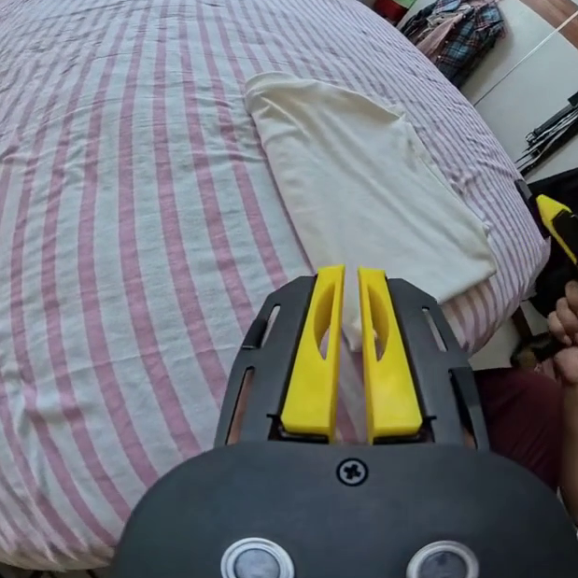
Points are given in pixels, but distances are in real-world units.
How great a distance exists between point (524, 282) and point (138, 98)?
128.0 cm

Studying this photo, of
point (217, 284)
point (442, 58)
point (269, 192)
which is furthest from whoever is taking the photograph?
point (442, 58)

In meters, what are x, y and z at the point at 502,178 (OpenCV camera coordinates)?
(0.978, -0.511, 0.876)

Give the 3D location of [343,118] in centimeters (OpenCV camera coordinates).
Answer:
(12.0, -42.5, 55.9)

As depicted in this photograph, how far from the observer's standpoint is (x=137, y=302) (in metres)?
0.315

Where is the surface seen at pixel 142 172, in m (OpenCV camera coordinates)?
(-0.242, -0.176, 0.366)

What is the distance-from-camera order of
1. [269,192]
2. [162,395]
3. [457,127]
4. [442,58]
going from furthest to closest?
[442,58] > [457,127] > [269,192] > [162,395]

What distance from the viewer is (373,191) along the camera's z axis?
1.671 ft

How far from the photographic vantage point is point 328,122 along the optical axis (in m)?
0.535

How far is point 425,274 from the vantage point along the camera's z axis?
17.73 inches

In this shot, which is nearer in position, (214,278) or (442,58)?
(214,278)

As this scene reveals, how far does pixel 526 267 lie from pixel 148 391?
1181 millimetres

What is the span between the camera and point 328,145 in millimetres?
514

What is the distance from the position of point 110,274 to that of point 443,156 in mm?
977

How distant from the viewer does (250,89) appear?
0.479 m

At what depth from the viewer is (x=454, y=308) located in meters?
0.479

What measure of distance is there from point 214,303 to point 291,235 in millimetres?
162

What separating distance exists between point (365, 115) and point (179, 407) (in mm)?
758

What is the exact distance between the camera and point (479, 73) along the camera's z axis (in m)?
1.621

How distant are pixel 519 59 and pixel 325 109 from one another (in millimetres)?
2725

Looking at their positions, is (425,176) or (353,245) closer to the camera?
(353,245)

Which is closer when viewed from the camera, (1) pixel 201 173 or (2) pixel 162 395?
(2) pixel 162 395

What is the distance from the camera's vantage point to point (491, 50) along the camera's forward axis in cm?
137.5
